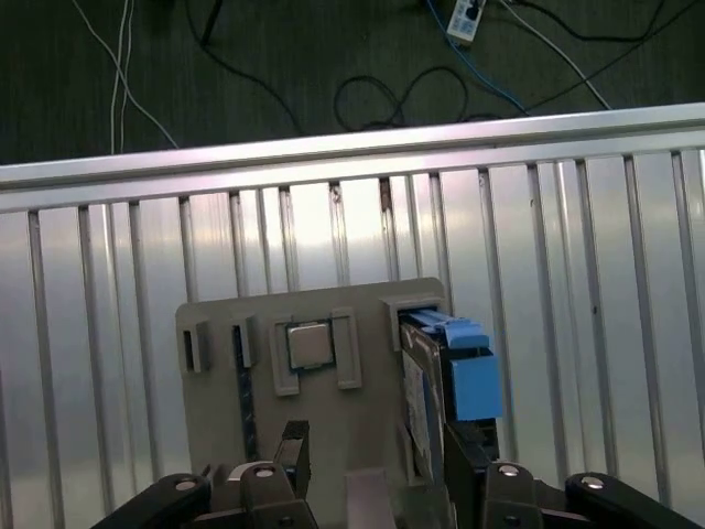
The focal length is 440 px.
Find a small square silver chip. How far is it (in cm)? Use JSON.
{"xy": [310, 345], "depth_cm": 32.6}
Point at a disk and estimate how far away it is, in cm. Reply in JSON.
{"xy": [424, 386], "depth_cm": 22.7}
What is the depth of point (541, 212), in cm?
35.1
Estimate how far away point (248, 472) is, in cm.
11.0
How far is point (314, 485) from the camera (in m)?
0.333
